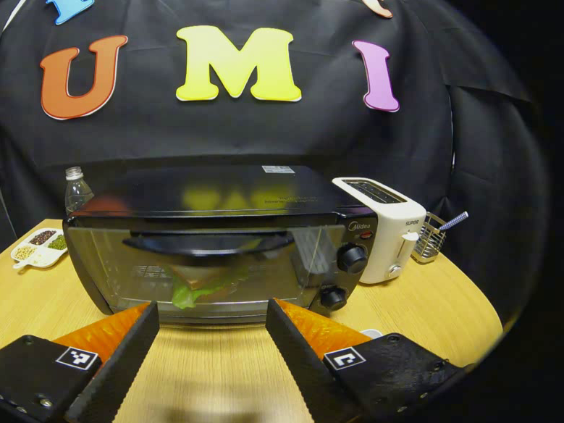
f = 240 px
Would you say the electric oven at [219, 241] or the sandwich at [198, 288] is farther from the camera?
sandwich
How much distance lies between the sandwich at [198, 288] and the electric oven at [219, 241], point to point? Use metres. Leave out the unit.
0.091
Please tell me the depth of the surface at [153, 111] as seen from the camera. Use metres. Leave out the unit.
0.460
Work out which of the surface at [245, 346] and the surface at [47, 342] is closer to the camera.
surface at [47, 342]
Tell me how far into the scene the surface at [201, 326] sits, measured from the camera. Use metres. Leave out the unit.
0.264
Depth of the surface at [138, 298] from the viewer? Use metres. Leave out the unit.
0.222
Can you tell how far the surface at [106, 182] is from the camera? Use metres. Leave out the unit.
0.474
